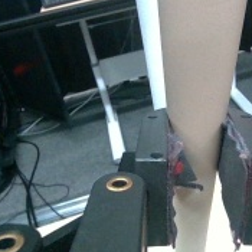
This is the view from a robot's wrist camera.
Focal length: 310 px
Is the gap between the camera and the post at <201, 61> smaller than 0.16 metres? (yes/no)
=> Yes.
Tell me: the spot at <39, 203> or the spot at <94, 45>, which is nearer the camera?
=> The spot at <39, 203>.
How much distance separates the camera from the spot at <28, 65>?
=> 1.8 metres.
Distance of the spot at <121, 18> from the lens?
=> 1.8 metres.
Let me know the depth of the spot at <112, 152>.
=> 1.6 metres.
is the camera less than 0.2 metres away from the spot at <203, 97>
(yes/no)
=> Yes.
